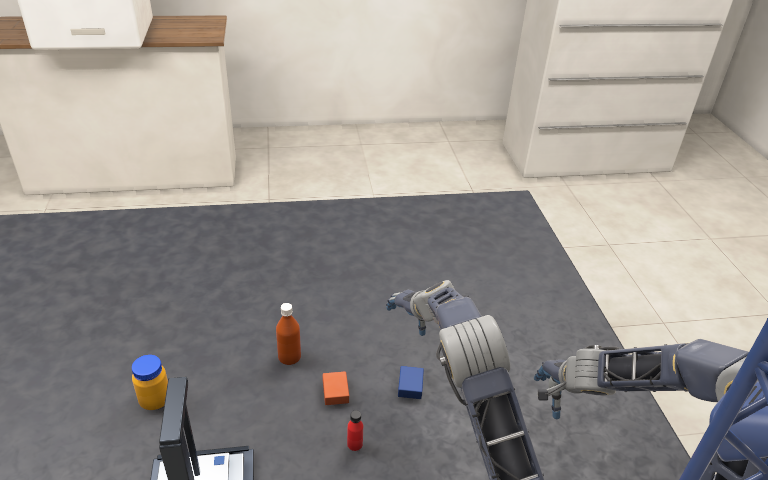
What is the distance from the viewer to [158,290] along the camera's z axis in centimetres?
189.7

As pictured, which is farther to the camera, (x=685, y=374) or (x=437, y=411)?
(x=437, y=411)

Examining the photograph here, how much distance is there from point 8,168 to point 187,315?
106.40 inches

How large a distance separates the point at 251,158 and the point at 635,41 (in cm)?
234.2

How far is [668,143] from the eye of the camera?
13.163ft

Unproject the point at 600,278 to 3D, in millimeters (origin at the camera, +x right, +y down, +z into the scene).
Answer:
(1090, 194, 3262)

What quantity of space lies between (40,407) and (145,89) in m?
2.203

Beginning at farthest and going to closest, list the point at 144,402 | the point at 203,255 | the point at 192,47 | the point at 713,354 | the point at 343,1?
the point at 343,1 > the point at 192,47 > the point at 203,255 > the point at 144,402 > the point at 713,354

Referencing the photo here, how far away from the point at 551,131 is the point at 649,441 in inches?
101.15

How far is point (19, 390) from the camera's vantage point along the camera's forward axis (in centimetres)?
158.6

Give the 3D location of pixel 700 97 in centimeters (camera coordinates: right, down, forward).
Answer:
(234.2, -105.4, 479.2)

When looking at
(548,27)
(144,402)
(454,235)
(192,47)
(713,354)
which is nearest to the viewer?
(713,354)

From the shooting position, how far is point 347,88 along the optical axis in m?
4.329

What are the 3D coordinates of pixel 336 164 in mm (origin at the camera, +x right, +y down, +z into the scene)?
(-297, -472, 4046)

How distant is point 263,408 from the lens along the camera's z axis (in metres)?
1.575

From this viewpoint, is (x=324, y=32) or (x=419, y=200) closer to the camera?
(x=419, y=200)

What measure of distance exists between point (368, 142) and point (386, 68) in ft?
1.650

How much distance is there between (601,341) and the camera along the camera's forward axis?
1.809 m

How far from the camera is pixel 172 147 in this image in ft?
11.746

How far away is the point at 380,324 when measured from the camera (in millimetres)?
1824

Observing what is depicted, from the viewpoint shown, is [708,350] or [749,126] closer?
[708,350]

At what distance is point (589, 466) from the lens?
4.872 feet

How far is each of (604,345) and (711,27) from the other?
2.603 meters
